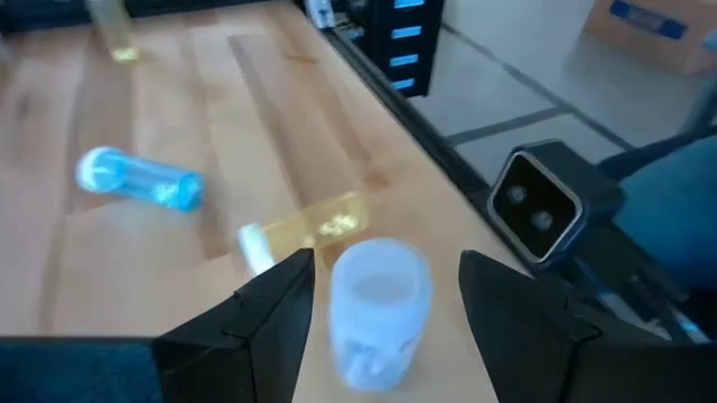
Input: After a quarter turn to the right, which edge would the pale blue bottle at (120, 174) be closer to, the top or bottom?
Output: top
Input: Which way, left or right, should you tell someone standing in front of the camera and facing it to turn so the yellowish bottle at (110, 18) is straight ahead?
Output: right
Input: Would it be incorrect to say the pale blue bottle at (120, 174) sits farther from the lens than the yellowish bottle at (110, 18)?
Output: yes
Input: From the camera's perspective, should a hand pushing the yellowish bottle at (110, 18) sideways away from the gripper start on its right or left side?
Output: right
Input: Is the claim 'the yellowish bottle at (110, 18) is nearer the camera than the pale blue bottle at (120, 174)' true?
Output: no
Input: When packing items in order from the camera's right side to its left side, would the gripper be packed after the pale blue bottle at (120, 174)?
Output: no
